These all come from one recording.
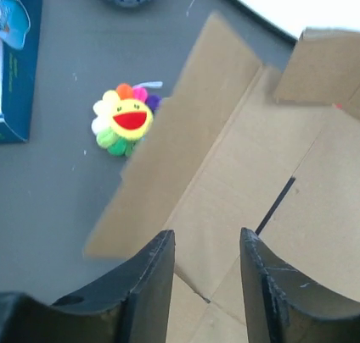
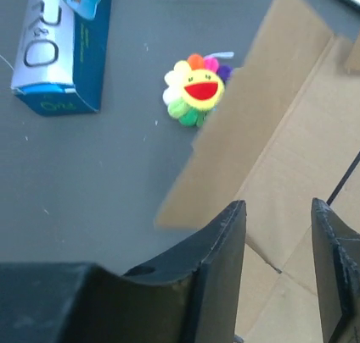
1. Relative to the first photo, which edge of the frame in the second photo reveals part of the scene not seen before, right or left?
left
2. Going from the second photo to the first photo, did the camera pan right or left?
right
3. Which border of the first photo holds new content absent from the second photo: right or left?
right
